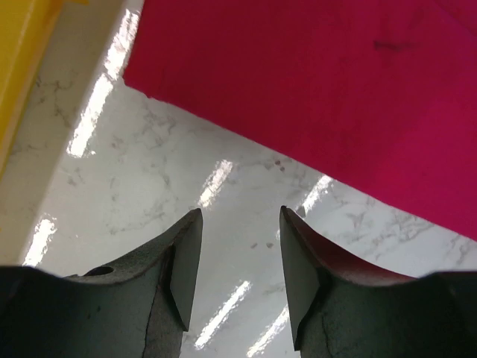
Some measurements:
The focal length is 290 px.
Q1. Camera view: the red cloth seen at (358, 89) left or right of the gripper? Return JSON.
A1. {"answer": "right"}

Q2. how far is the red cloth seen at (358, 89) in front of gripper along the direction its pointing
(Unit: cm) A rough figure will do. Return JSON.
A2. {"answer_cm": 7}

